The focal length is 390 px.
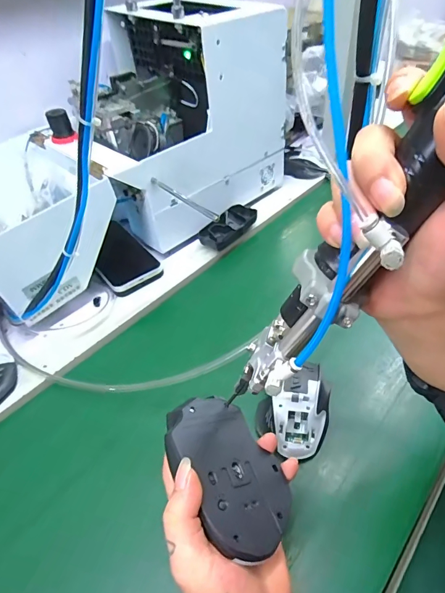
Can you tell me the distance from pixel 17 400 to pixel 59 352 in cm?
7.3

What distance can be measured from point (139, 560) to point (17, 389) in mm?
246

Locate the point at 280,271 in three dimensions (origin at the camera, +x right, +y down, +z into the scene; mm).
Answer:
(100, -39, 642)

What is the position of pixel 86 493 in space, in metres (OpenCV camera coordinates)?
(-0.127, 0.188, 0.369)

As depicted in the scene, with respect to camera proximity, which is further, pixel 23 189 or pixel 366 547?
pixel 23 189

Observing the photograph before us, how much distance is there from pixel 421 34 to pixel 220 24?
1.234m

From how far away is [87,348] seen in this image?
50.9 cm

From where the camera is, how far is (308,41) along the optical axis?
0.797 meters

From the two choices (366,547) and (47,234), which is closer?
(366,547)

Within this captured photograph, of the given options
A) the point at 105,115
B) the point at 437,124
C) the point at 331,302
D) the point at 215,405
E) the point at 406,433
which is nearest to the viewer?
the point at 437,124

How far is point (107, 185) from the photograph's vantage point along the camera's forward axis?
0.498 meters

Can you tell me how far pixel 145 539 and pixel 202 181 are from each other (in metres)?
0.474

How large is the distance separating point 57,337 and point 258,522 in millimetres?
375

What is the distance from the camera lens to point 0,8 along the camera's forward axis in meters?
0.554

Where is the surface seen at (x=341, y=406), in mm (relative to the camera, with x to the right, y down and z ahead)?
(133, 124, 413)

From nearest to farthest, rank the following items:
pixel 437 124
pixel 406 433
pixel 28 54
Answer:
pixel 437 124, pixel 406 433, pixel 28 54

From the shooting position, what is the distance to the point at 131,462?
38.8 centimetres

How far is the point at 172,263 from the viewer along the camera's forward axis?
1.984 feet

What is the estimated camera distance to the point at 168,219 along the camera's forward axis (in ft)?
2.062

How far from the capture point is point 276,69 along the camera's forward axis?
59.8 centimetres

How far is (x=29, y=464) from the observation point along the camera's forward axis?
1.301 ft

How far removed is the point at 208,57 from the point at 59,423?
47.9 centimetres

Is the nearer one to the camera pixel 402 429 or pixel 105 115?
pixel 402 429
